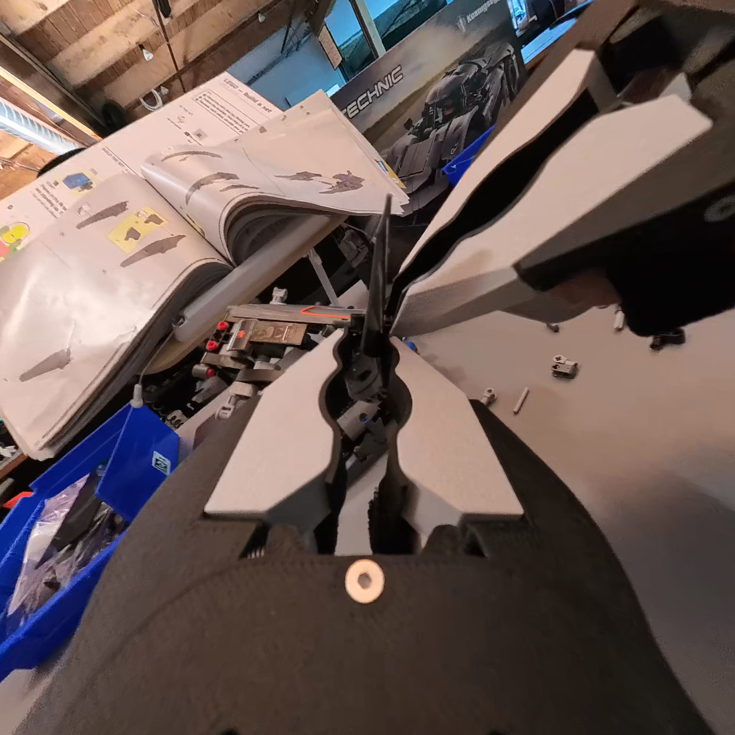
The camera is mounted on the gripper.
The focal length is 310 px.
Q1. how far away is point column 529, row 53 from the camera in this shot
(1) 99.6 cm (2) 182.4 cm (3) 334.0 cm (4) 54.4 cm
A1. (2) 182.4 cm

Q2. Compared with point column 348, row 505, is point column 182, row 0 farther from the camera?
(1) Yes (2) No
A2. (1) Yes

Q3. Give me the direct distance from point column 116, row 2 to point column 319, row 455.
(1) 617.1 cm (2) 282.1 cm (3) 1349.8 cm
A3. (1) 617.1 cm

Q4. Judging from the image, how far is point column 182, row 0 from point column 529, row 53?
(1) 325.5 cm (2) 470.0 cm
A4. (2) 470.0 cm

